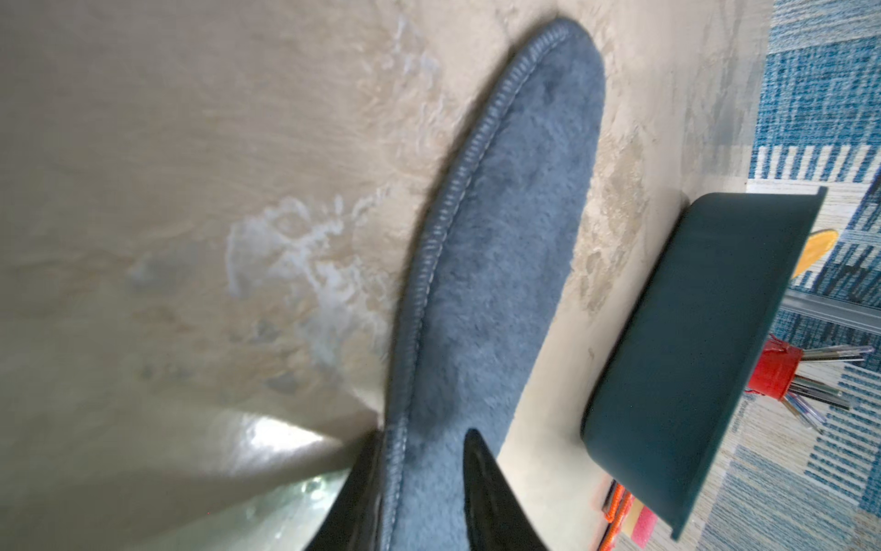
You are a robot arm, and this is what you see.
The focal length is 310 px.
> How far does the TCP still need to travel forward to reach the level of the storage box seen at (691, 343) (mm)?
91
> Is the storage box seen at (691, 343) on the gripper's right or left side?
right
